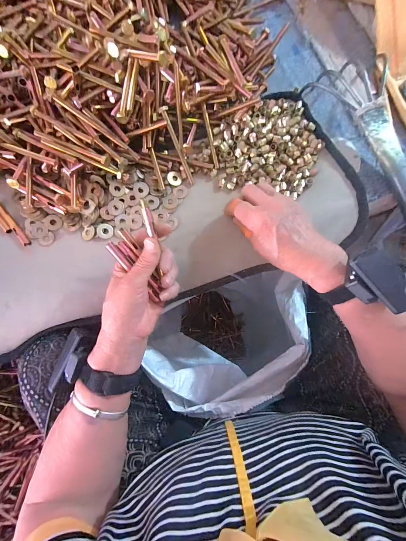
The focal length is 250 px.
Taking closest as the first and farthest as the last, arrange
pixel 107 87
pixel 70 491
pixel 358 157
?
pixel 70 491, pixel 107 87, pixel 358 157

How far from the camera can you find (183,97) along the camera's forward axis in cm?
33.3

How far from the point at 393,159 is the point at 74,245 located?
0.443 metres

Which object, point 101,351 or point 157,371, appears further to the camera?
point 157,371

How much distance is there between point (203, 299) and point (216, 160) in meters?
0.475

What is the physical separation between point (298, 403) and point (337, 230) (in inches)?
10.57

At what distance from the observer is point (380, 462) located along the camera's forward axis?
208mm

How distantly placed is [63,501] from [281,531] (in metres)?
0.241

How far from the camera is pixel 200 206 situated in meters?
0.353

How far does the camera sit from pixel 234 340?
749mm

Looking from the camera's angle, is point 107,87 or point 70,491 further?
point 107,87

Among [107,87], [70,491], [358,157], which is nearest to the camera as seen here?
[70,491]

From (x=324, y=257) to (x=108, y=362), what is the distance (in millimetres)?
265

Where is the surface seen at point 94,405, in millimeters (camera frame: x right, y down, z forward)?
(-119, 148, 272)

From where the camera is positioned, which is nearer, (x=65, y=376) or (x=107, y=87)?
(x=65, y=376)

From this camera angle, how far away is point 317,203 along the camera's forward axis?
356mm

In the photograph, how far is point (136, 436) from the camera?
343 millimetres

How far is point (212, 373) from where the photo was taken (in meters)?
0.414

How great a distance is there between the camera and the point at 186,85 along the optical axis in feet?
1.109

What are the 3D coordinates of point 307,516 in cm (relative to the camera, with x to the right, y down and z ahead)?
(7.7, 18.2, 18.4)

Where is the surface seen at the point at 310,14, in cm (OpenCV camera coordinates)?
(17.7, -42.1, 40.8)

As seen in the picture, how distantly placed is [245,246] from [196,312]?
446 millimetres

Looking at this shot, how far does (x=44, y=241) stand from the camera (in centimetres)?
34.3
